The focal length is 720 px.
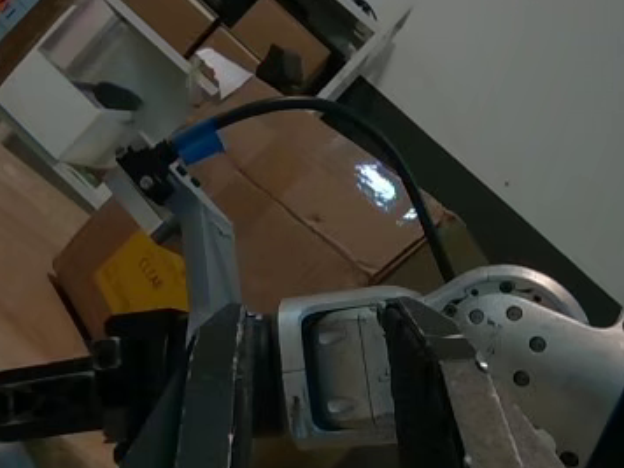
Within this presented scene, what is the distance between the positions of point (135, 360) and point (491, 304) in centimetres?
13.3

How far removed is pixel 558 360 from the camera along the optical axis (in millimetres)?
243

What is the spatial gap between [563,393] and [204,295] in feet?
0.421

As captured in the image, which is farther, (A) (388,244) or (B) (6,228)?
(B) (6,228)

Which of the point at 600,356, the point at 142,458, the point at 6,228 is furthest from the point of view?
the point at 6,228

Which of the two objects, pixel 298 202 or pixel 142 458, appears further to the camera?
pixel 298 202

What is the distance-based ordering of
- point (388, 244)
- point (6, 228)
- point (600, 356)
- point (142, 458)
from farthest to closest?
point (6, 228) → point (388, 244) → point (600, 356) → point (142, 458)

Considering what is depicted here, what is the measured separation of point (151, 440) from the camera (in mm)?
76

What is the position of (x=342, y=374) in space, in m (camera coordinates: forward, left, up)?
(0.245, -0.010, -0.048)

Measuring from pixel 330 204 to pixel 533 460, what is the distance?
14.35 inches

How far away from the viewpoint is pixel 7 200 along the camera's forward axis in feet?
1.959

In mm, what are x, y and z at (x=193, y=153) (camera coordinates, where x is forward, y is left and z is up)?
(267, 46, 31)

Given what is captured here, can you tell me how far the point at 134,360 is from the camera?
0.872ft

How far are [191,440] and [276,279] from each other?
1.139ft

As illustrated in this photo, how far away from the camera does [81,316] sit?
1.546 ft

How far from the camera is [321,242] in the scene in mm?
422

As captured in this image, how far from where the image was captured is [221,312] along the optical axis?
0.102m

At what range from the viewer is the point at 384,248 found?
0.405m

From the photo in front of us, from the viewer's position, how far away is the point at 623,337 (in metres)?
0.244

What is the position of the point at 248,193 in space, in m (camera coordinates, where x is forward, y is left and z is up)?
(0.465, 0.043, 0.027)

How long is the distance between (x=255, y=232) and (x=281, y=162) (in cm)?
5.6

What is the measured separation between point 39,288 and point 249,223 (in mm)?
158

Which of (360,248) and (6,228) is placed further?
(6,228)
